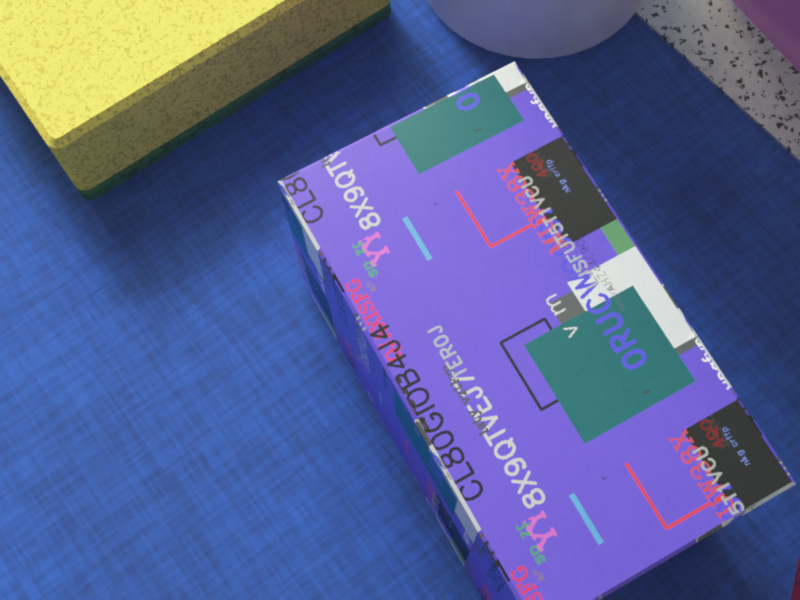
Question: From this vantage point, how far off is the box near column 523, row 348 in m?
Answer: about 0.254 metres

Question: Give me the range from the camera to point column 334, row 277. Give it in m.
Answer: about 0.261 metres

Question: What's the depth of point column 592, row 315 in this frame in m?
Answer: about 0.257 metres

